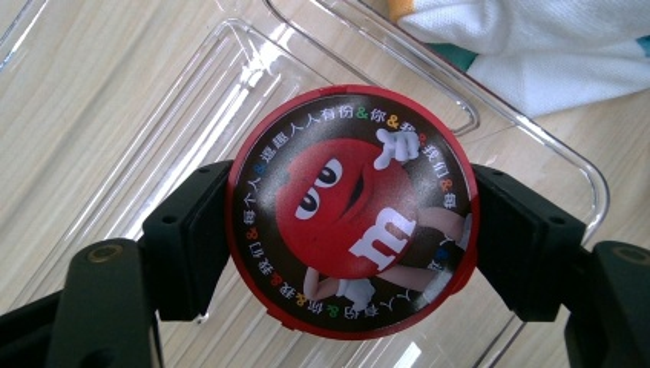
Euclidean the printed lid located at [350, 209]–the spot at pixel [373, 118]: 0.8 inches.
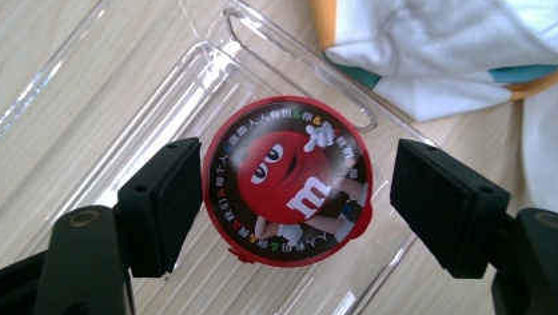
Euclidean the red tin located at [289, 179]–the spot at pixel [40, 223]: 7.4 inches.
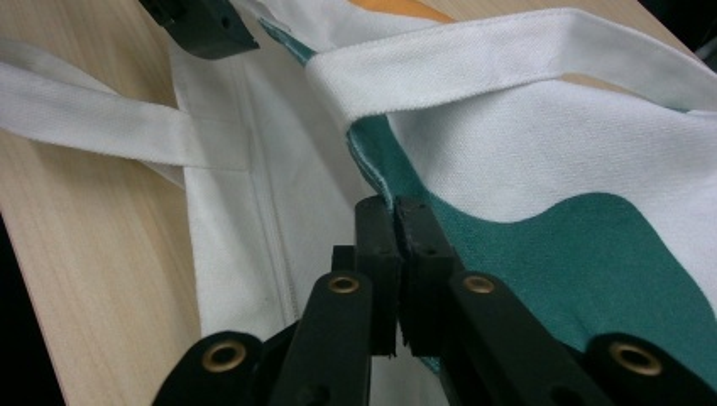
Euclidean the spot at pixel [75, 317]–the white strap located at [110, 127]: 2.8 inches.
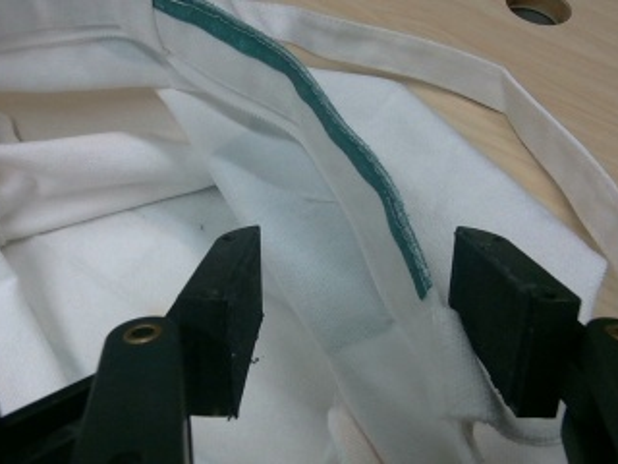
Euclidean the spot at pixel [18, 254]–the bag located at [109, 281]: 1.9 inches.
